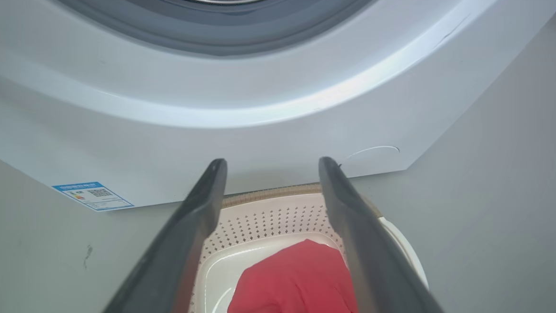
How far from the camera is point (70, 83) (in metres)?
0.218

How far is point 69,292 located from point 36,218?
0.634ft

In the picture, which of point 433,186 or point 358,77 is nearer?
point 358,77

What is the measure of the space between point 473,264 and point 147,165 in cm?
57.2

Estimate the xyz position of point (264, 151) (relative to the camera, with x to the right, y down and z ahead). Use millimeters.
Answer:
(-20, -7, 343)

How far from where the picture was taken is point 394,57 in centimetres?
24.7

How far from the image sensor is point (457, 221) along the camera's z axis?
454 mm

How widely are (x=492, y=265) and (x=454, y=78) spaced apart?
1.203 feet

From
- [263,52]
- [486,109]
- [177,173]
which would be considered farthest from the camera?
[486,109]

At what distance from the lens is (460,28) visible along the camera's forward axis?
0.699ft

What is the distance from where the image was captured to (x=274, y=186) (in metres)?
0.443

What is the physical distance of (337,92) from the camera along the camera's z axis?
0.276 m

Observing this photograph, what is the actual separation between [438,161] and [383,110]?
0.340m

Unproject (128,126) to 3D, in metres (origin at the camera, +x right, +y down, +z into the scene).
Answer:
(-0.171, -0.034, 0.264)

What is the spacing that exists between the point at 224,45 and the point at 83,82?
5.68 inches

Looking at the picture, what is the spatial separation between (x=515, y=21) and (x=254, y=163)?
33.7cm

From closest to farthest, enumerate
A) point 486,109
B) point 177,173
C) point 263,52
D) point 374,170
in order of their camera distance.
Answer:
1. point 263,52
2. point 177,173
3. point 374,170
4. point 486,109

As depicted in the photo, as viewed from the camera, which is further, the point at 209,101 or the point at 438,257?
the point at 438,257

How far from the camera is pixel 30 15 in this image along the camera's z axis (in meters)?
0.171

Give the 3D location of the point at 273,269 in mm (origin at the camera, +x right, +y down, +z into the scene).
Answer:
(-8, 170, 352)

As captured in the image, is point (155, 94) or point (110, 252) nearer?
point (155, 94)

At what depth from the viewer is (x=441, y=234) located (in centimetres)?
44.2

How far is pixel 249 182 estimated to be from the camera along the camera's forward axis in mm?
417
